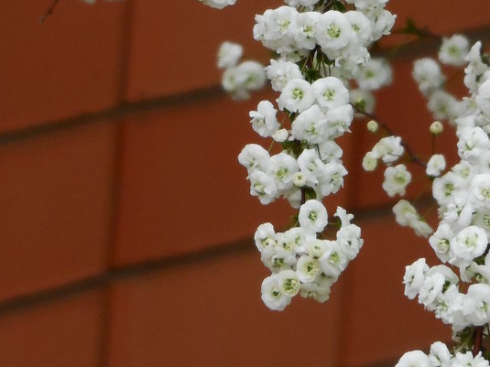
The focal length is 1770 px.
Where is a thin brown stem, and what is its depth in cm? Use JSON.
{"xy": [391, 133], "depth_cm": 52.9}
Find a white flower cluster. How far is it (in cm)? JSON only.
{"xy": [300, 182], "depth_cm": 45.8}
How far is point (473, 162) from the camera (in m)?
0.47
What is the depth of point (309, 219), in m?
0.46
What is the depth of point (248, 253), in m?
0.76
